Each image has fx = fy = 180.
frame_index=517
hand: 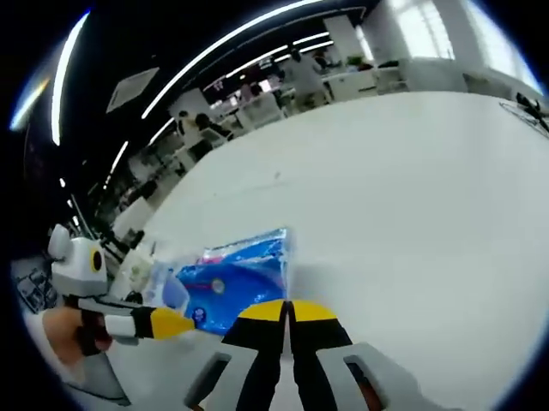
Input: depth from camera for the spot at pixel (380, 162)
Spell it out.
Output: one foot
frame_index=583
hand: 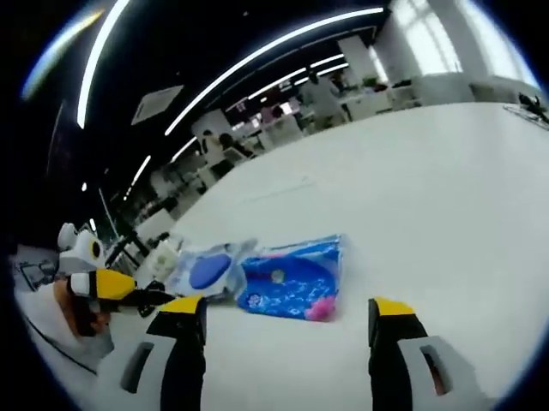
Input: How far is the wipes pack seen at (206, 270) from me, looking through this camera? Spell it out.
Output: one foot
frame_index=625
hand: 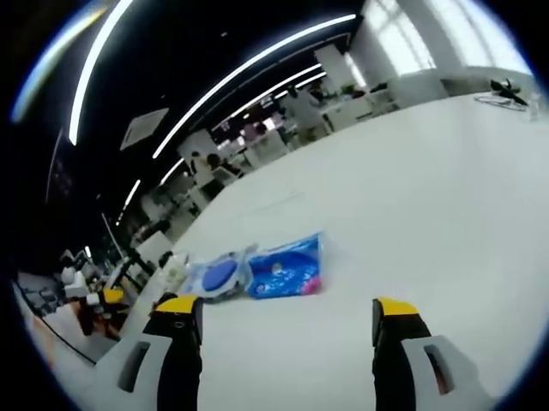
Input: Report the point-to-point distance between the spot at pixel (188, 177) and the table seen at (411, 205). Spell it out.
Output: seventeen feet
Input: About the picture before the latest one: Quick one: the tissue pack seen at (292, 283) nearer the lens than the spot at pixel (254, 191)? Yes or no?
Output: yes
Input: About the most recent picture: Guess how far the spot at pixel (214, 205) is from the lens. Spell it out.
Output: three feet
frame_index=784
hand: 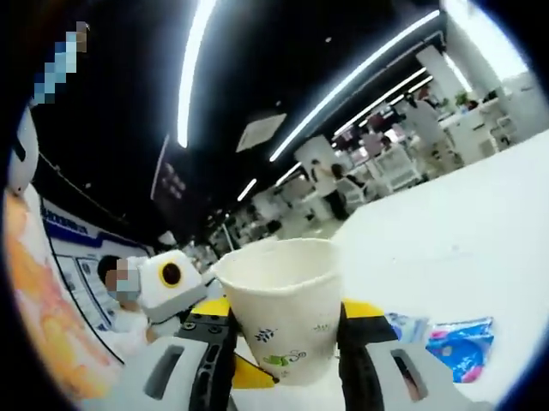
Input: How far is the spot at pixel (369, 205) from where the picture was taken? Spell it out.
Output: four feet
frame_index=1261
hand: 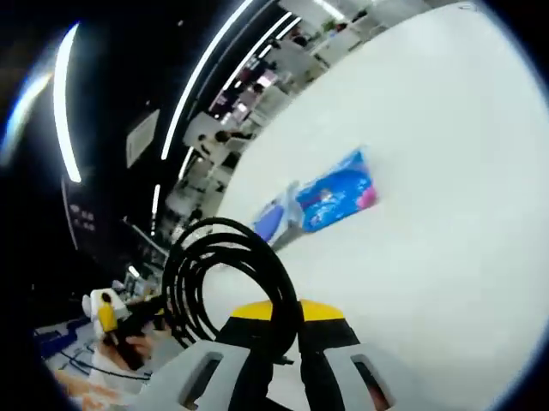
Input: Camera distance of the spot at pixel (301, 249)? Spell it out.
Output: one foot
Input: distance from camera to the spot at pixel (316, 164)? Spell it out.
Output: one foot
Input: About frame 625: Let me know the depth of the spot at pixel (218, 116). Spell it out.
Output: fourteen feet
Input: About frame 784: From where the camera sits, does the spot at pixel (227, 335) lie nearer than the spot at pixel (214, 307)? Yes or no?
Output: yes
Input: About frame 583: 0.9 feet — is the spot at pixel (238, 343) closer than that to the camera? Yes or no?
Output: yes
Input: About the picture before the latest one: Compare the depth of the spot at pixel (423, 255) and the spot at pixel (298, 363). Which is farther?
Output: the spot at pixel (423, 255)
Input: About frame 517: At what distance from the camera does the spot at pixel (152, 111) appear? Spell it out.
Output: eleven feet
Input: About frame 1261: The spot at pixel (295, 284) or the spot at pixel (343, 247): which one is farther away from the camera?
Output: the spot at pixel (295, 284)
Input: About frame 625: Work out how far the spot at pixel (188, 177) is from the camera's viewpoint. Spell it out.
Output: fifteen feet
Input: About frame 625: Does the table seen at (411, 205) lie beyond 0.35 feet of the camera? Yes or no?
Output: yes
